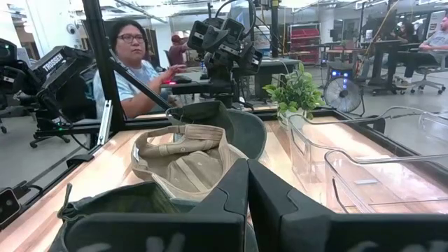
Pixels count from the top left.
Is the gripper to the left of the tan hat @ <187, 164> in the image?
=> no
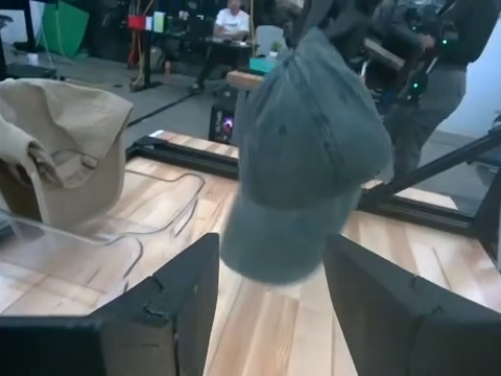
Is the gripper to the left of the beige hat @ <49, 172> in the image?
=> no
